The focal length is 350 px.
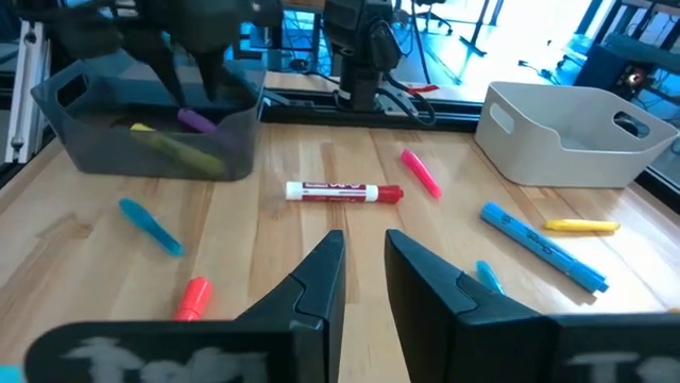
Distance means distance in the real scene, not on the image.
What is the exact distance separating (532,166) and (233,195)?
0.34 meters

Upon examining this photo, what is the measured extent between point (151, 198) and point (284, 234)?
0.441 feet

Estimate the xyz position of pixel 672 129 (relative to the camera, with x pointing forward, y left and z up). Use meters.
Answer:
(0.405, -0.395, 0.069)

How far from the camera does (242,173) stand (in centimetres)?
36.3

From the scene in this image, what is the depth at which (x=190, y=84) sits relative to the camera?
419 mm

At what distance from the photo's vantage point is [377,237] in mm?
324

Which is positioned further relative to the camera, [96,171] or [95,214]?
[96,171]

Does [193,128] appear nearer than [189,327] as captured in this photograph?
No

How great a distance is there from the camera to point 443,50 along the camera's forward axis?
3837 millimetres

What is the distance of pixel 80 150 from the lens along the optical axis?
0.32 meters

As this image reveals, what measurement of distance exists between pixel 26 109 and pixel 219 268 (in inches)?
11.05

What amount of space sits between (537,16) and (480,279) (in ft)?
15.97

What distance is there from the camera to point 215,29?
0.27 m

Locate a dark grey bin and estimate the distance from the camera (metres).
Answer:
[96,149], 0.321 metres

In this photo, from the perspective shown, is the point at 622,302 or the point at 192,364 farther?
the point at 622,302

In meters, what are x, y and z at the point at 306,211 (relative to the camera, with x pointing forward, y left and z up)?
(0.341, 0.030, -0.022)

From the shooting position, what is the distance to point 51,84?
1.072 feet

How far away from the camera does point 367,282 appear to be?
0.924 ft
